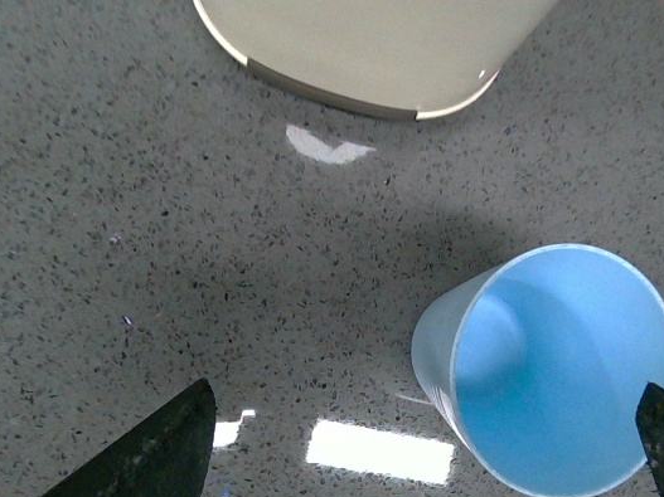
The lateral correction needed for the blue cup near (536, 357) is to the right.
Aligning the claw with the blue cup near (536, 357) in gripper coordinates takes 6.3 cm right and 6.1 cm down.
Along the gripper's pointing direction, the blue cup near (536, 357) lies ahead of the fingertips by 10.5 cm.
